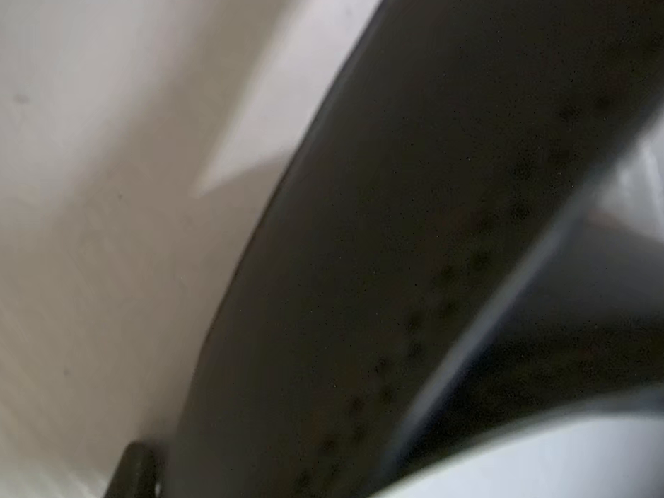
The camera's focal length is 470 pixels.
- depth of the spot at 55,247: 7.0 cm.
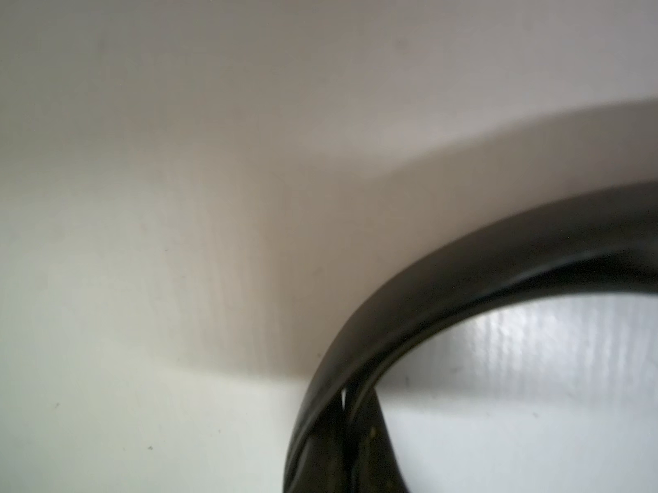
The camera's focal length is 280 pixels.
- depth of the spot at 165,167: 9.9 cm.
